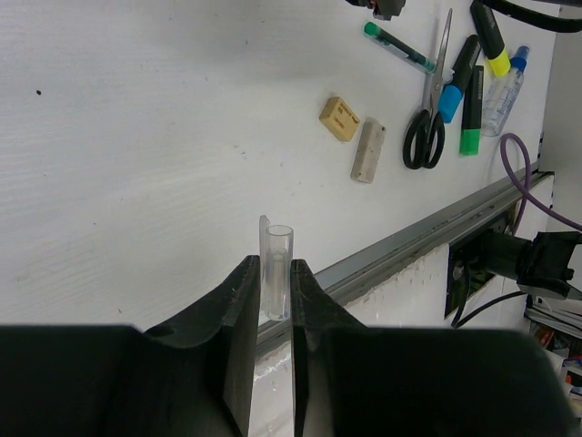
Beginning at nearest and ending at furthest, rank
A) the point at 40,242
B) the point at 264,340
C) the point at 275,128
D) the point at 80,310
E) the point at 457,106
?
the point at 40,242, the point at 80,310, the point at 275,128, the point at 264,340, the point at 457,106

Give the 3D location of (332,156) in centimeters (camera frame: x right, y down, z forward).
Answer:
(3.9, -5.8, 30.7)

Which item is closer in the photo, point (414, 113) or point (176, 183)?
point (176, 183)

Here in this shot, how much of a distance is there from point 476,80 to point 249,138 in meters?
0.312

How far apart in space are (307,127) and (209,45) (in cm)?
9.7

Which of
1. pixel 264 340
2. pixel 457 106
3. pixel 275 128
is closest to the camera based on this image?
pixel 275 128

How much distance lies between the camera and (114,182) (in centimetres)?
20.3

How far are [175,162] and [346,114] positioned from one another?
0.145 metres

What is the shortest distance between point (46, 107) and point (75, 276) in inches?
3.60

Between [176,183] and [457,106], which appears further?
[457,106]

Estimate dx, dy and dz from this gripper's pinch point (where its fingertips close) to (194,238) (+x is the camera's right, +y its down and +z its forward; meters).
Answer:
(-0.058, -0.007, 0.093)

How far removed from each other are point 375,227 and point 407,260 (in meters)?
0.089

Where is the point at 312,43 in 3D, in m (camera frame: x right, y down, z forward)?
(0.019, -0.137, 0.268)

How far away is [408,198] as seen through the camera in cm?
39.5

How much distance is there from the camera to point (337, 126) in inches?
11.30

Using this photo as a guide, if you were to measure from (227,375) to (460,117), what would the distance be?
0.449 meters

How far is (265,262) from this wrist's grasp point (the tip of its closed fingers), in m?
0.006

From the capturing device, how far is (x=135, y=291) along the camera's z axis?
226mm

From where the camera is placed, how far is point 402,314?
0.442 metres

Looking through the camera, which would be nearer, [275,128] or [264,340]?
[275,128]

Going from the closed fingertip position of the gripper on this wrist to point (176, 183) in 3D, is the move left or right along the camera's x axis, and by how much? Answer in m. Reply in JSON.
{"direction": "left", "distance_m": 0.065}

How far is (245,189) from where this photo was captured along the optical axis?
10.24 inches

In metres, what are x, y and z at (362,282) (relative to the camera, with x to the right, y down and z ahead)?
(0.080, 0.063, 0.380)

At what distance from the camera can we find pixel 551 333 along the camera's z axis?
2.500 ft

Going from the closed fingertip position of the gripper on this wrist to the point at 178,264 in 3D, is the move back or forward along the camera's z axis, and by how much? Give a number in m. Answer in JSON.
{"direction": "forward", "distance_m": 0.090}

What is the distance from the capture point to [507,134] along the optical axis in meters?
0.521

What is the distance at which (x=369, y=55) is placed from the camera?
0.308m
